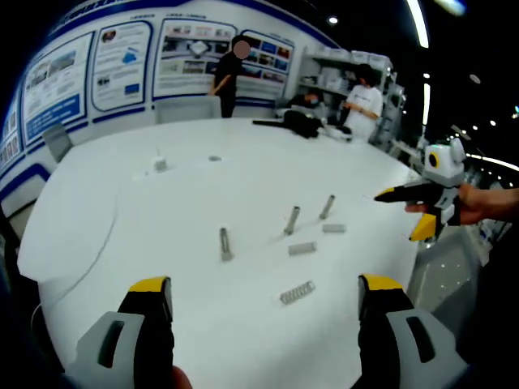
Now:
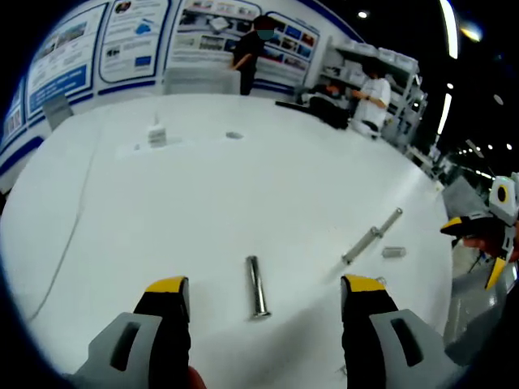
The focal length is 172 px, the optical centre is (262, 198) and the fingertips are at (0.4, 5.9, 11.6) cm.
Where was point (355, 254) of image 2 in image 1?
[293, 227]
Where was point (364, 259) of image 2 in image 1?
[304, 233]
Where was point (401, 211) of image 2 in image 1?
[333, 196]
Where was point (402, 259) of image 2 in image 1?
[344, 234]
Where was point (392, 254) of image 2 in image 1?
[331, 230]
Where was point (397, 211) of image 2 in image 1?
[331, 197]
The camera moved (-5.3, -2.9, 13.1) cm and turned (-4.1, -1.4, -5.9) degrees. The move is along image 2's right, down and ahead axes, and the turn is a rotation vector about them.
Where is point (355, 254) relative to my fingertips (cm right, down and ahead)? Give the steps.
Same point in image 1: (293, 227)
Lens distortion: too large to triangulate
Depth: about 17.0 cm
Right of the camera: about 10.7 cm
Down from the camera: about 6.4 cm
Offset = (right, down, depth) - fingertips = (10.7, 6.4, 17.0) - (0.4, 5.9, 11.6) = (10.3, 0.5, 5.4) cm
Between the fingers? no
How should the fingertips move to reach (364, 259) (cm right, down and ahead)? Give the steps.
Same point in image 1: (304, 233)
Lens distortion: too large to triangulate
Depth: about 19.2 cm
Right of the camera: about 13.7 cm
Down from the camera: about 8.3 cm
Offset = (right, down, depth) - fingertips = (13.7, 8.3, 19.2) - (0.4, 5.9, 11.6) = (13.3, 2.4, 7.6) cm
Between the fingers? no
